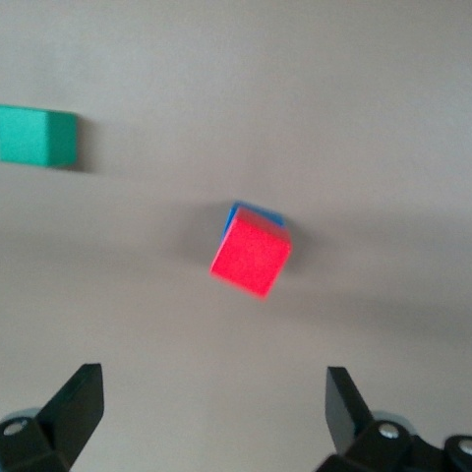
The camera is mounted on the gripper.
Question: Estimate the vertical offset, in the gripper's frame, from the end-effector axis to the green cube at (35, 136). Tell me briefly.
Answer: Shift 5.0 in up.

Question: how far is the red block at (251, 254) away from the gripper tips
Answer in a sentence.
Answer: The distance separating the red block at (251, 254) from the fingertips is 5.8 in.

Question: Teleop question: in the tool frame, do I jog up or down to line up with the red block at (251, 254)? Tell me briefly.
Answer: You'd move up.

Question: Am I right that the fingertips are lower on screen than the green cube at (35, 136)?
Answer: Yep.

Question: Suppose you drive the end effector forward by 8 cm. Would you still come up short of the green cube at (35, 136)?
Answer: Yep.

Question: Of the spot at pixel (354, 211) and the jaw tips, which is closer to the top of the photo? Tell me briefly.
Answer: The spot at pixel (354, 211) is nearer the top of the photo than the jaw tips.

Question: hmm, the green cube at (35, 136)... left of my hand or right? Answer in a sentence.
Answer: For alignment with the green cube at (35, 136), the direction of travel is left.

